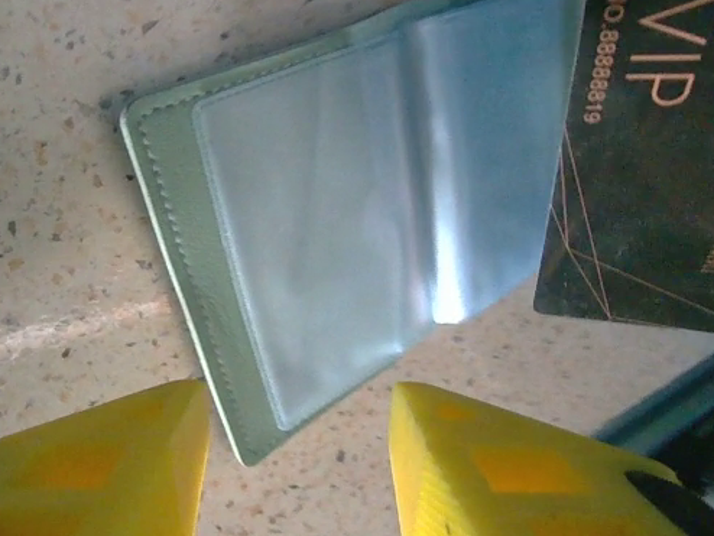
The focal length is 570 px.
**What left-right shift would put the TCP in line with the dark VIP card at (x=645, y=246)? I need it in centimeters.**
Right: 7.0 centimeters

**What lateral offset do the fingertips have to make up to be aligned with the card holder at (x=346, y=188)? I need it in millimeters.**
Right: 12 millimeters

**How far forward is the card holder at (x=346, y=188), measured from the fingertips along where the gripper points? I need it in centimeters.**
~6.5 centimeters

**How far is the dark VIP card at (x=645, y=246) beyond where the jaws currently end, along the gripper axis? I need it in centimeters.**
~3.0 centimeters

